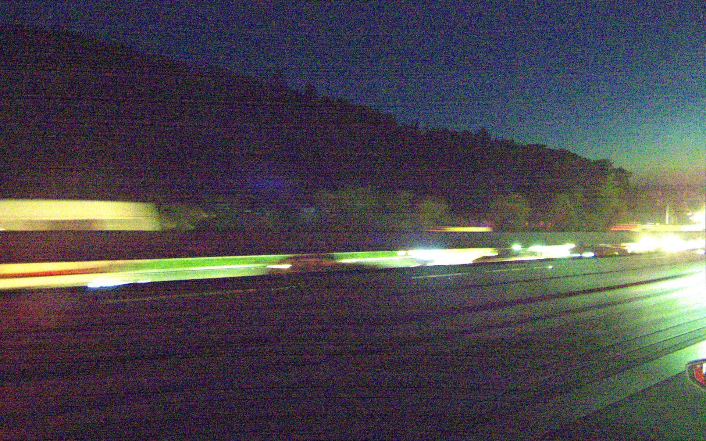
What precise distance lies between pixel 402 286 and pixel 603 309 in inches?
129

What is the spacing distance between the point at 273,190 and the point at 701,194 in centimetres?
8110

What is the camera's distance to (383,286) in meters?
2.84

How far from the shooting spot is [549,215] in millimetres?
47089

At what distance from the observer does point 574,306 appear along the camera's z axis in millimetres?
4372

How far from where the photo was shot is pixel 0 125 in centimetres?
7873

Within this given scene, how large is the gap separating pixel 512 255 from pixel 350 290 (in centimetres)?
219

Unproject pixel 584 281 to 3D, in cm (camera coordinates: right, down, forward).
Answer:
(272, 67, 432)

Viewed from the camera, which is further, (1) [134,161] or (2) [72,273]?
(1) [134,161]

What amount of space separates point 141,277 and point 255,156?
79.1 meters

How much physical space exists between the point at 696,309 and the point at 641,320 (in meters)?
1.87

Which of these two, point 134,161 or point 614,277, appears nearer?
point 614,277

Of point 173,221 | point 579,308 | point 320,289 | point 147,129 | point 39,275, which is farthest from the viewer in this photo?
point 147,129

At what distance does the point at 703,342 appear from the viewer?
188 inches

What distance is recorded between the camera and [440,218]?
35841 mm

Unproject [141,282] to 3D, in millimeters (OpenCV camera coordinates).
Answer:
(-1278, 341, 2157)

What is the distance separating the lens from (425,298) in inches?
119

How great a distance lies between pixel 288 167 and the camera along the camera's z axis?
7359cm

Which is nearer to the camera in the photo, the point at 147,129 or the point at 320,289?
the point at 320,289

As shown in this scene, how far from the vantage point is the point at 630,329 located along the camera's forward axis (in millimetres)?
5172

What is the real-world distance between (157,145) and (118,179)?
11.2m

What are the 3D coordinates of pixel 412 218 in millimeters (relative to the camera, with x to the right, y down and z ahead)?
(5503, -459, 34989)

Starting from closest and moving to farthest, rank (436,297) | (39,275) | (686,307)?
(39,275), (436,297), (686,307)
